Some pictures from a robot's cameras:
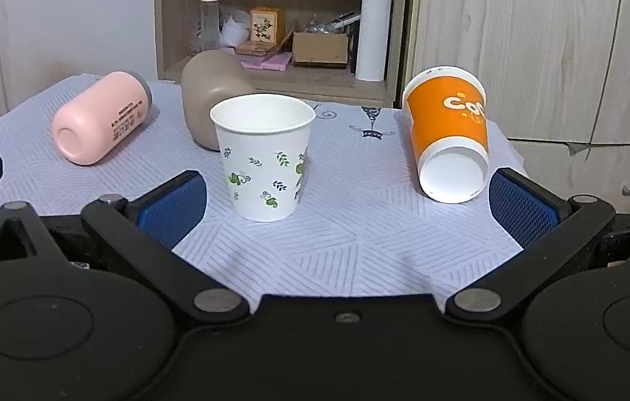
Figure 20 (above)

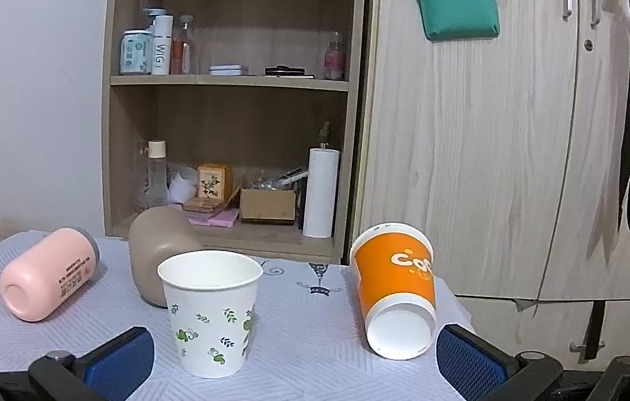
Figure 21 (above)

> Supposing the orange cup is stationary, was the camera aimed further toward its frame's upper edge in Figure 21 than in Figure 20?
yes
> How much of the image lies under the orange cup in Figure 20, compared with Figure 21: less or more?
more
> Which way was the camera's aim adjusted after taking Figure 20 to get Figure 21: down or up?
up
